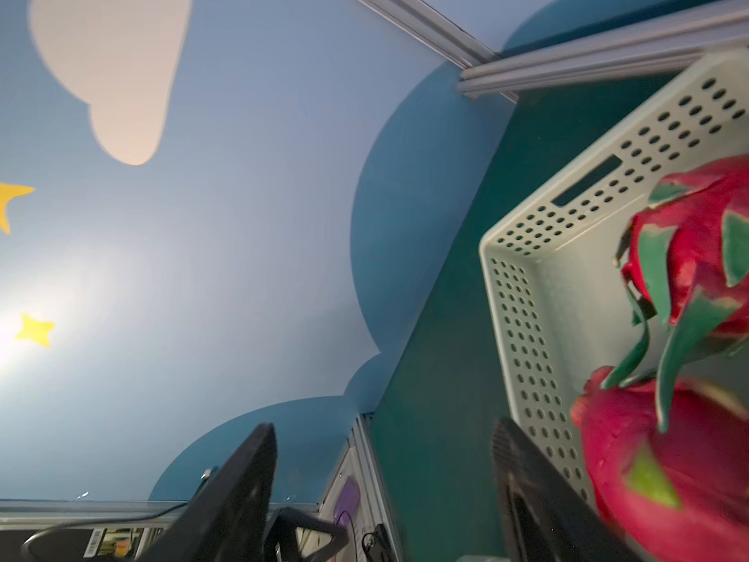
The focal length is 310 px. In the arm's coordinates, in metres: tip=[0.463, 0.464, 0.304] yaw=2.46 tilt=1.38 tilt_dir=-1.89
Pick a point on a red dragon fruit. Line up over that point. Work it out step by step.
Red dragon fruit: at (708, 488)
Where the gripper would land: (708, 495)
Gap right in the image ≈ 0.001 m
Gap up in the image ≈ 0.002 m
Image right, in the arm's axes = (cos(yaw), sin(yaw)) = (cos(2.46), sin(2.46)) = (-0.777, 0.630)
Image up, in the arm's axes = (-sin(yaw), cos(yaw)) = (-0.630, -0.777)
Move = gap right × image right + gap up × image up = 0.001 × (-0.777, 0.630) + 0.002 × (-0.630, -0.777) = (-0.002, -0.001) m
New position = tip + move = (0.463, 0.464) + (-0.002, -0.001) = (0.461, 0.463) m
Distance to move = √((-0.002)² + (-0.001)²) = 0.002 m
Already lined up (within 0.02 m)? 0.002 < 0.02, so yes
